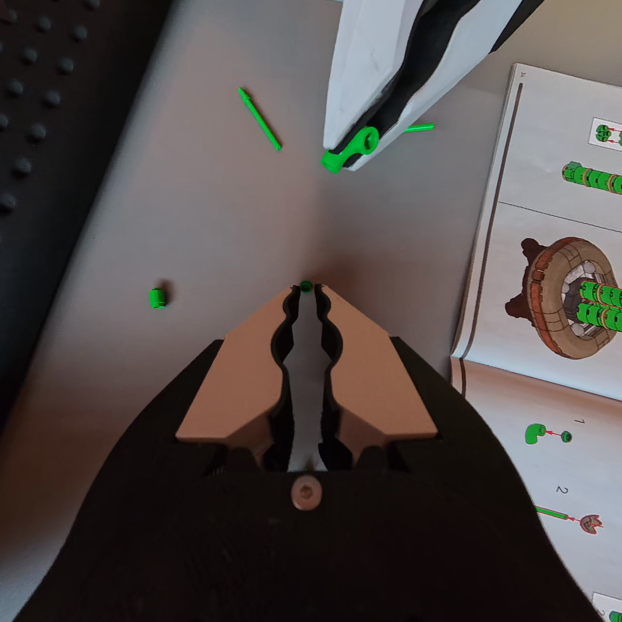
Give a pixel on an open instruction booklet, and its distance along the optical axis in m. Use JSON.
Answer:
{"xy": [538, 303], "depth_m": 0.153}

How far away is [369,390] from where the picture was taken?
0.076 meters

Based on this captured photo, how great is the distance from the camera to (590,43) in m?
0.172

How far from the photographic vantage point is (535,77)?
16.9 centimetres

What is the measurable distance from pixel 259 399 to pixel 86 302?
5.94 inches

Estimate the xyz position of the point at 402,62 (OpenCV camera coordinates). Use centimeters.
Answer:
(2.6, -7.2, 7.5)

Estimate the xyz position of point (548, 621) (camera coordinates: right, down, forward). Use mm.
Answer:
(33, 44, 37)

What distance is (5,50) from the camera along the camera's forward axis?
152 millimetres

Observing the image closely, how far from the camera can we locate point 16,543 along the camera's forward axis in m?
0.144

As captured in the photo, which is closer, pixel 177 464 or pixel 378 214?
pixel 177 464

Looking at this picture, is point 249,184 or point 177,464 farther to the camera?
point 249,184

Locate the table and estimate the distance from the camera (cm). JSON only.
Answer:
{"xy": [235, 218], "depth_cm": 16.3}

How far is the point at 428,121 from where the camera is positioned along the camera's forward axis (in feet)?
0.552

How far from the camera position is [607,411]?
5.66 inches

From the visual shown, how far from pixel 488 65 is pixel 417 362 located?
0.214 meters

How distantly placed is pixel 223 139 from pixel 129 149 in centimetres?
6.0

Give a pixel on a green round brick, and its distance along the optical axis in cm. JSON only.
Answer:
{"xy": [157, 298], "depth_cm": 15.1}

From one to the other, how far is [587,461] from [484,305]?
0.097 metres

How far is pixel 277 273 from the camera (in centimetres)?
16.0

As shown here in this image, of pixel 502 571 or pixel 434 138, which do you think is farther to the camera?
pixel 434 138
